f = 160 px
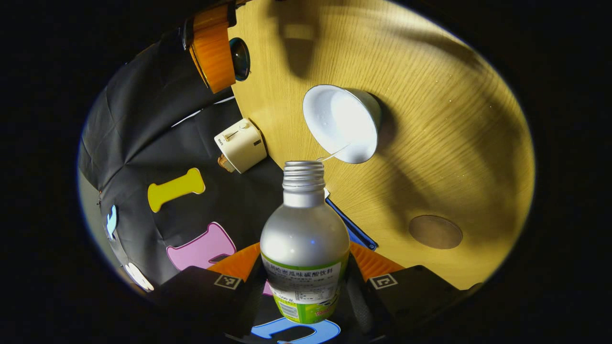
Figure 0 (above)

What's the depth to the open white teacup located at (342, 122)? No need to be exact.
0.13 m.
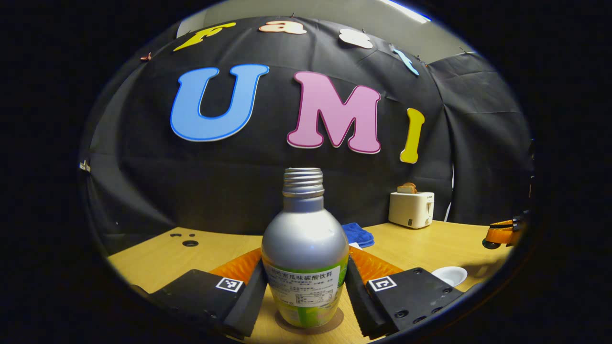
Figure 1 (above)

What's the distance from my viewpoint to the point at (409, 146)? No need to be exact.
0.59 m.
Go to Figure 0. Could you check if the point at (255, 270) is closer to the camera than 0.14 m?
Yes.
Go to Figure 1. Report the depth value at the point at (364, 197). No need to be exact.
0.56 m.
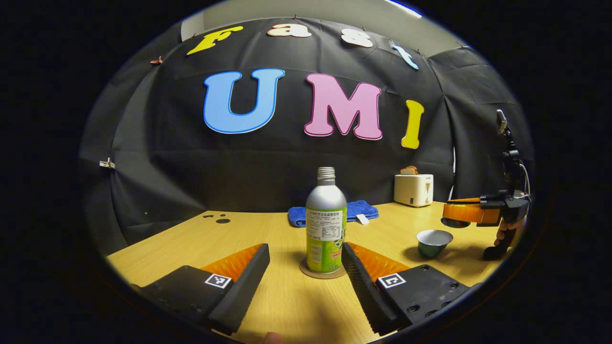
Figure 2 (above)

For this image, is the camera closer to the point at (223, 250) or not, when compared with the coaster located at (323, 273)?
No.
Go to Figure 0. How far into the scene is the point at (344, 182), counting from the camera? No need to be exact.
0.28 m.
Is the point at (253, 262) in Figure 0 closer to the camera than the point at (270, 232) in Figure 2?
Yes.
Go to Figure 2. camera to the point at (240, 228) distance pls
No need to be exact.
0.42 m.
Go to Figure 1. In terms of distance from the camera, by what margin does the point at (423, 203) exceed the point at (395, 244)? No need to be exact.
0.09 m.
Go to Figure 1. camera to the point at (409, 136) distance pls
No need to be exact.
0.58 m.
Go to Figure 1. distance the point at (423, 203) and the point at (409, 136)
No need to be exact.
0.36 m.
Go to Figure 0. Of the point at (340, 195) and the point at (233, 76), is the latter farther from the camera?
No.
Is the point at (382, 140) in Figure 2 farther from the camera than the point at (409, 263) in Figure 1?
Yes.
